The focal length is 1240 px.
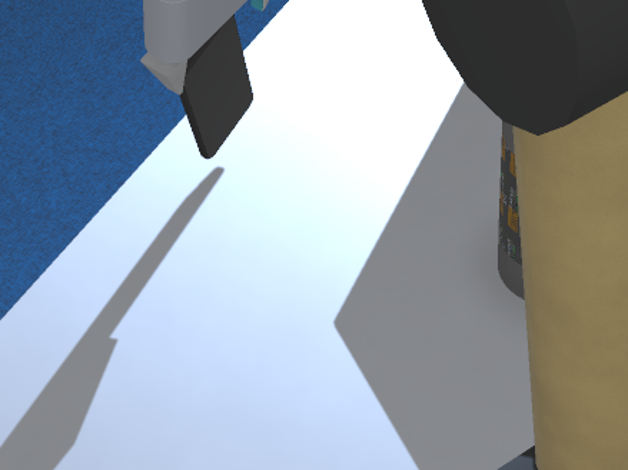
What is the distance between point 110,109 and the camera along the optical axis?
2.334 m

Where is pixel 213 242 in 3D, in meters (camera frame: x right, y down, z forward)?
(-0.079, 0.006, 0.984)

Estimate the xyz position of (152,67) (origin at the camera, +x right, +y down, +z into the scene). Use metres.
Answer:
(-0.108, -0.112, 0.840)

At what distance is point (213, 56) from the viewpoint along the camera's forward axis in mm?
908

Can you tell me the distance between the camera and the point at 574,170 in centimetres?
46.3

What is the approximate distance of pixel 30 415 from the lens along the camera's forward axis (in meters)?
0.901

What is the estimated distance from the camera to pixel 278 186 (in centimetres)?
101.4

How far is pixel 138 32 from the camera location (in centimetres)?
246.0

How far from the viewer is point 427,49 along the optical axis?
3.600ft

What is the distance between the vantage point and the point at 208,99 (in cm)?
93.9

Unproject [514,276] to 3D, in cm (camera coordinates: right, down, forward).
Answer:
(14.8, 3.1, 90.9)

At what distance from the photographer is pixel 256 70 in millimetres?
1100

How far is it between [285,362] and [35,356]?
7.43 inches
